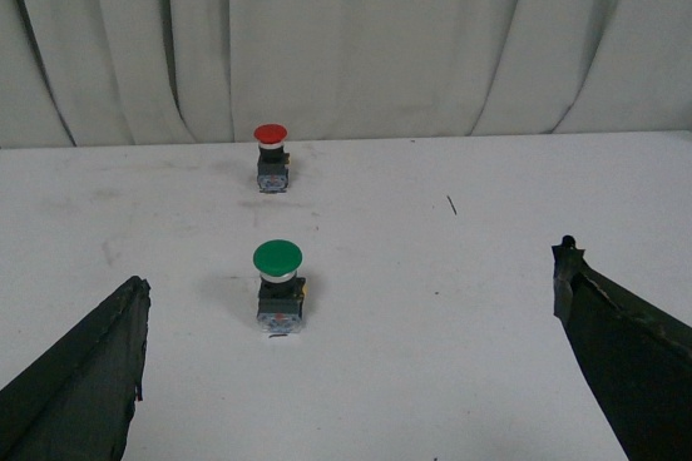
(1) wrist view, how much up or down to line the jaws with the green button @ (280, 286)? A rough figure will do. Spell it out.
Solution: Down: two hundred seven millimetres
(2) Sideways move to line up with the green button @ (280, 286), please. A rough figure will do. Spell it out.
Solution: Left: seventeen millimetres
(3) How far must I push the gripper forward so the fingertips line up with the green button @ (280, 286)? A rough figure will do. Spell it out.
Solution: Two hundred fifteen millimetres
